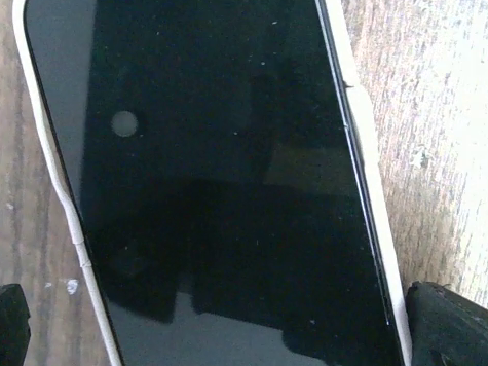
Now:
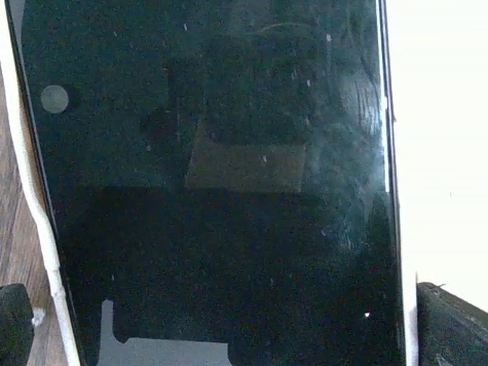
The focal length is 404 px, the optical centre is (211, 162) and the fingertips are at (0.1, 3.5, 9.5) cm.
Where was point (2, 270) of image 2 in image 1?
[43, 248]
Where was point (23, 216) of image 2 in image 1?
[54, 203]
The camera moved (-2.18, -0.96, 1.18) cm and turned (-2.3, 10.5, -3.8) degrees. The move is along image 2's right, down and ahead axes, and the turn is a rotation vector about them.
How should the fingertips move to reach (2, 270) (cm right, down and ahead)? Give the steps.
Match in image 1: (43, 248)
Lens distortion: small
Corrected for the turn = (43, 248) rotated by (2.3, -10.5, 3.8) degrees = (-56, 224)
Disparity in x = -56 - 2 = -58 px
Pixels from centre = -56 - 211 = -267 px
Depth = (focal length * move right - pixels from centre * move ahead) / disparity = (404 * (-2.18) - (-267) * 1.18) / (-58) = (-880.72 - (-315.06)) / (-58) = -565.66 / (-58) = 9.8 cm
Right of the camera = (x - centre x) * depth / focal length = (2 - 211) * 9.8 / 404 = -5.1 cm
Down from the camera = (y - centre y) * depth / focal length = (270 - 162) * 9.8 / 404 = 2.6 cm
Offset = (right, down, depth) - fingertips = (-5.1, 2.6, 9.8) - (0.1, 3.5, 9.5) = (-5.2, -0.9, 0.3) cm
Would the fingertips close on that exact spot? no
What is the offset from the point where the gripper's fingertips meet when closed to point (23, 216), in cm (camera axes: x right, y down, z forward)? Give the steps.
Match in image 1: (54, 203)
Lens distortion: small
Corrected for the turn = (54, 203) rotated by (2.3, -10.5, 3.8) degrees = (-40, 176)
Disparity in x = -40 - 23 = -63 px
Pixels from centre = -40 - 211 = -251 px
Depth = (focal length * move right - pixels from centre * move ahead) / disparity = (404 * (-2.18) - (-251) * 1.18) / (-63) = (-880.72 - (-296.18)) / (-63) = -584.54 / (-63) = 9.3 cm
Right of the camera = (x - centre x) * depth / focal length = (23 - 211) * 9.3 / 404 = -4.3 cm
Down from the camera = (y - centre y) * depth / focal length = (216 - 162) * 9.3 / 404 = 1.2 cm
Offset = (right, down, depth) - fingertips = (-4.3, 1.2, 9.3) - (0.1, 3.5, 9.5) = (-4.4, -2.3, -0.2) cm
Would the fingertips close on that exact spot? no
